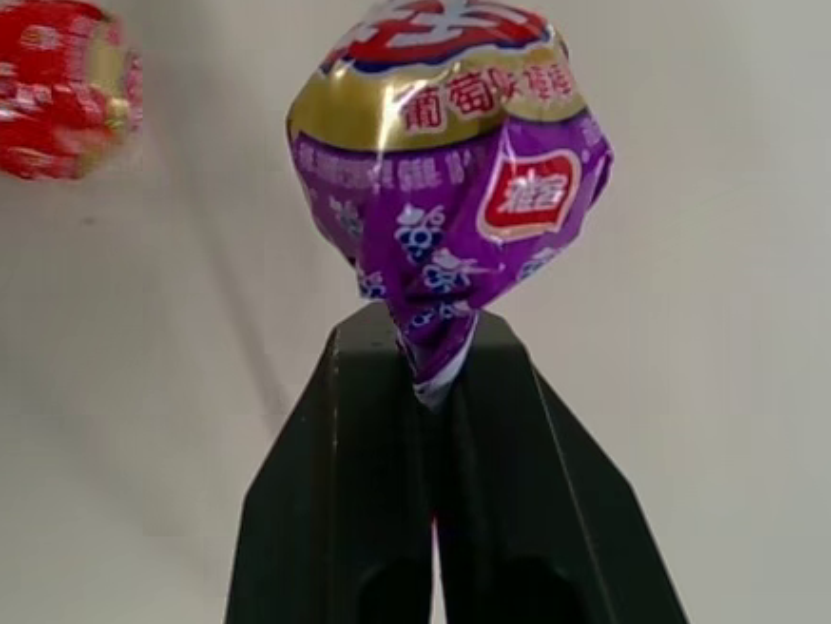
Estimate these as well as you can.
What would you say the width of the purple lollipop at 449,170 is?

28 mm

